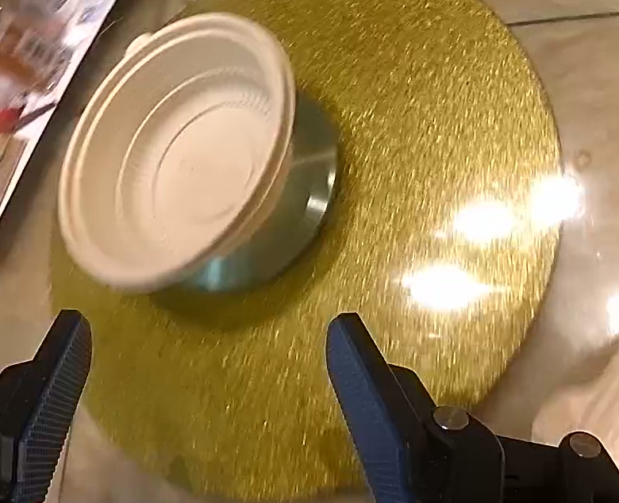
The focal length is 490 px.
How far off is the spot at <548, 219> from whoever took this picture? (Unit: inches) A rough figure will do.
7 inches

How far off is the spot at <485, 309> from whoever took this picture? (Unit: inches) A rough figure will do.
8 inches

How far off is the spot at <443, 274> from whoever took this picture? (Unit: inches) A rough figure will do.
8 inches

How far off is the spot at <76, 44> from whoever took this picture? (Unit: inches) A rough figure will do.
15 inches

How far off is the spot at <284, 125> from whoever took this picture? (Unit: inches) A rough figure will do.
7 inches

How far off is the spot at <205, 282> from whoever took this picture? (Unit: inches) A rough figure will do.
10 inches

